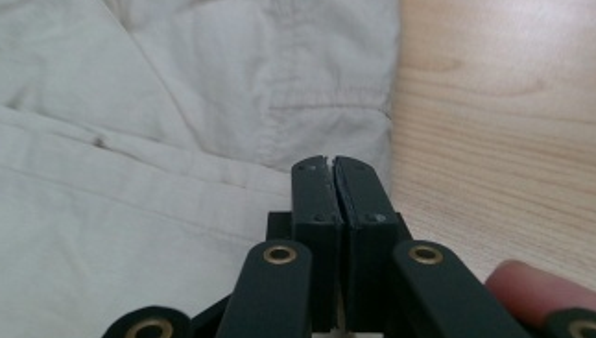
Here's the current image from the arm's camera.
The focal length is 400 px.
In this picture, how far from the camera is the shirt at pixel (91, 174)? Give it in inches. 6.0 in
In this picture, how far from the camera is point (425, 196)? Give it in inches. 5.7 in
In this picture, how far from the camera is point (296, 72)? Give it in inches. 6.5 in
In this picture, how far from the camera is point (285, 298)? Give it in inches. 2.4 in
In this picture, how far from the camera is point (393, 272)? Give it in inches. 2.8 in
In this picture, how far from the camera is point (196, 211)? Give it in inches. 5.2 in
